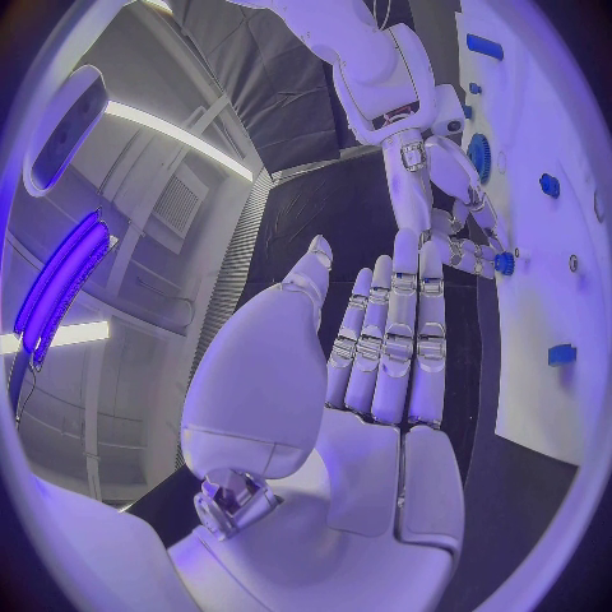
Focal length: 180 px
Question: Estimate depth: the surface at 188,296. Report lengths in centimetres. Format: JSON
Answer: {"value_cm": 158.4}

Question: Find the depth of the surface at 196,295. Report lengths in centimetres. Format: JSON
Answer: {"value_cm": 159.4}

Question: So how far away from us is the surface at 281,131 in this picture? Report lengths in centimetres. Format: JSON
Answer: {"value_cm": 96.9}

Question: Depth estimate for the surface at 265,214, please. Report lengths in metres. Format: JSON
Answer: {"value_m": 1.266}

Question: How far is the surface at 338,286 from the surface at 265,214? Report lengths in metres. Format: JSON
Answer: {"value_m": 0.851}

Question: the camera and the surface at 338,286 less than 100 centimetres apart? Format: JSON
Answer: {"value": true}

